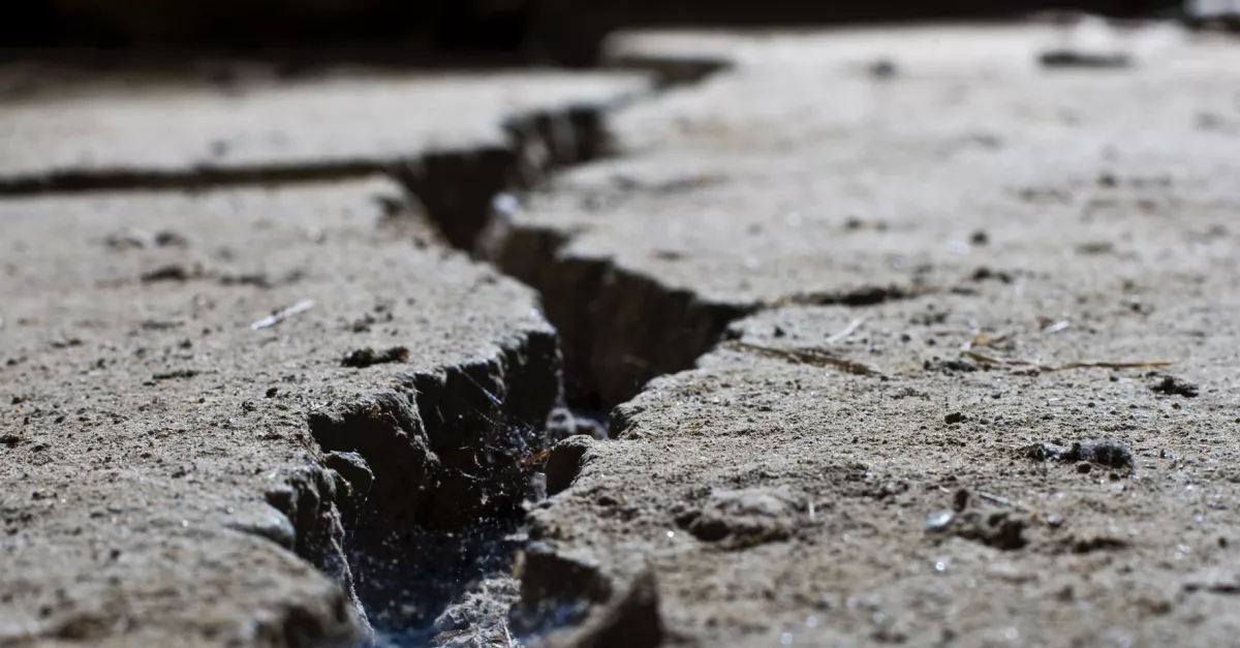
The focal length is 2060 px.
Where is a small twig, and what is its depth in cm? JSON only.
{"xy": [1064, 366], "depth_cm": 42.1}
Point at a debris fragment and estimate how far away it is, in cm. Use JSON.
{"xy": [1085, 454], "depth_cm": 36.6}
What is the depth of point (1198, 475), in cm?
36.0
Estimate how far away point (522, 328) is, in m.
0.448
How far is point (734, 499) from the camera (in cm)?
35.3
